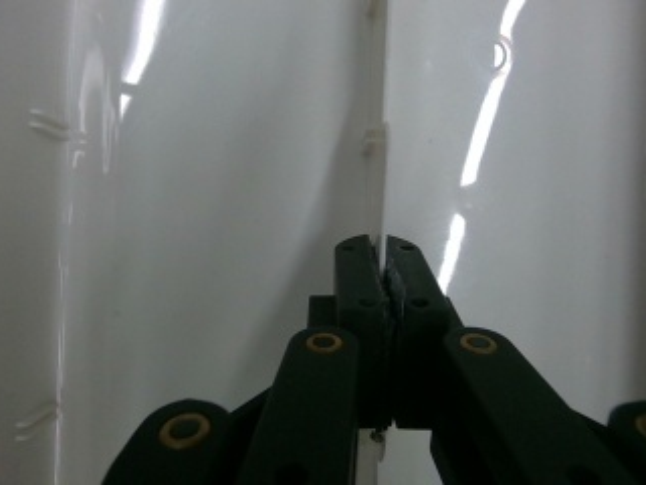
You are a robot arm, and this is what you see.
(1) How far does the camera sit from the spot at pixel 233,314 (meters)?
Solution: 0.17 m
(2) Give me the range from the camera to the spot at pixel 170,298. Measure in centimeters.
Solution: 17 cm
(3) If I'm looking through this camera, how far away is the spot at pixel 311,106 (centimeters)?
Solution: 18 cm
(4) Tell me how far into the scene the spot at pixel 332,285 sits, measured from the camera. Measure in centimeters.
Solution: 17 cm
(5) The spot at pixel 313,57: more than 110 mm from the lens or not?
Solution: yes
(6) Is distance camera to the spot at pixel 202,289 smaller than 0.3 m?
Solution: yes
